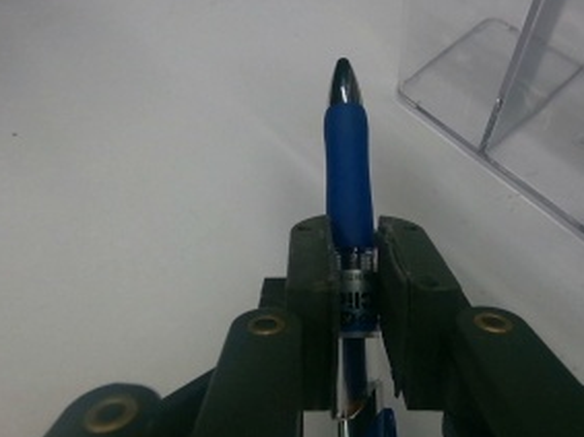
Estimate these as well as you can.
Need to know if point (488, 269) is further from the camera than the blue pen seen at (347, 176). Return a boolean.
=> True
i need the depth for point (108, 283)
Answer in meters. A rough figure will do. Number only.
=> 0.15
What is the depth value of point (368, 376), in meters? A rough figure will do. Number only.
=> 0.08
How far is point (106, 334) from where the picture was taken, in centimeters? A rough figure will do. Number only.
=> 14
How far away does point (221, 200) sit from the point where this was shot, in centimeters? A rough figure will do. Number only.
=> 16
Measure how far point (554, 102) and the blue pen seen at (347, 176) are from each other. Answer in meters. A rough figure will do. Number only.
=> 0.11
